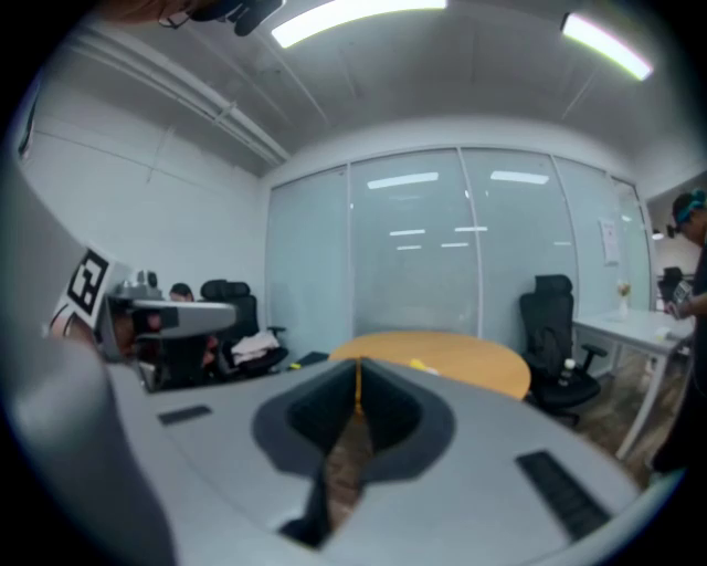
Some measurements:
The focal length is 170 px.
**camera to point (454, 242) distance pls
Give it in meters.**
1.196 meters.

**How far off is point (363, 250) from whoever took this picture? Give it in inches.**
56.9 inches.

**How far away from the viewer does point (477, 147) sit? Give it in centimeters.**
108.8 centimeters.

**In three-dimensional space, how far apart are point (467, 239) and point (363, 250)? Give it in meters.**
0.866 meters.

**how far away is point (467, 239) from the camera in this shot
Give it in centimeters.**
116.0 centimeters.

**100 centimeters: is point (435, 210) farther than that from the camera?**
Yep.

